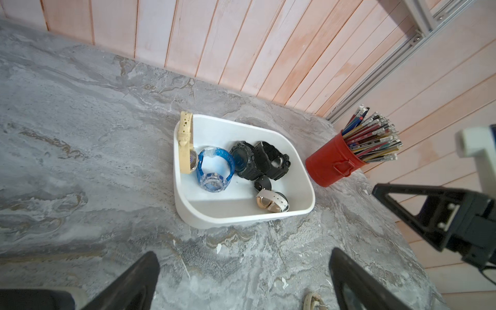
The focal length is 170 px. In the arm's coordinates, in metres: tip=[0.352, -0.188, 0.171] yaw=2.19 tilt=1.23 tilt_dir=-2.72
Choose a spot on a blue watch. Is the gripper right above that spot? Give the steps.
Blue watch: at (215, 185)
Spot straight below the gripper: (179, 289)
Offset right in the image ≈ 0.018 m
Offset up in the image ≈ 0.121 m
Image right, in the arm's axes = (cos(yaw), sin(yaw)) = (cos(2.19), sin(2.19)) = (-0.580, 0.814)
Image up, in the arm's axes = (-sin(yaw), cos(yaw)) = (-0.814, -0.580)
Move = offset right × image right + offset up × image up = 0.018 × (-0.580, 0.814) + 0.121 × (-0.814, -0.580) = (-0.109, -0.056) m
Target = tip + move = (0.352, -0.188) + (-0.109, -0.056) = (0.243, -0.244) m
Length of the move = √((-0.109)² + (-0.056)²) = 0.123 m
Lined up (within 0.02 m)? 0.123 ≥ 0.02, so no
